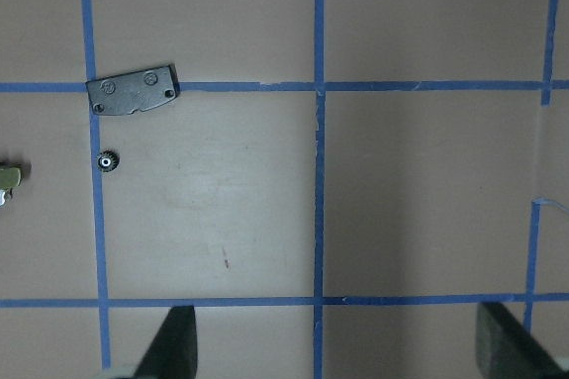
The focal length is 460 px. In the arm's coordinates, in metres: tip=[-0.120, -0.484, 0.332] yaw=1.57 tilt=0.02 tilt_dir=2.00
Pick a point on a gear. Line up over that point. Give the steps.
Gear: at (107, 162)
Spot straight below the gripper: (306, 167)
Gap right in the image: about -0.212 m
Gap up in the image: about 0.012 m
Image right, in the arm's axes = (cos(yaw), sin(yaw)) = (cos(1.57), sin(1.57)) = (0.001, 1.000)
Image up, in the arm's axes = (-sin(yaw), cos(yaw)) = (-1.000, 0.001)
Move = gap right * image right + gap up * image up = -0.212 * (0.001, 1.000) + 0.012 * (-1.000, 0.001) = (-0.012, -0.212) m
New position = tip + move = (-0.120, -0.484) + (-0.012, -0.212) = (-0.132, -0.696) m
Length of the move = sqrt((-0.012)^2 + (-0.212)^2) = 0.212 m
Lined up already (within 0.02 m)? 0.212 >= 0.02, so no
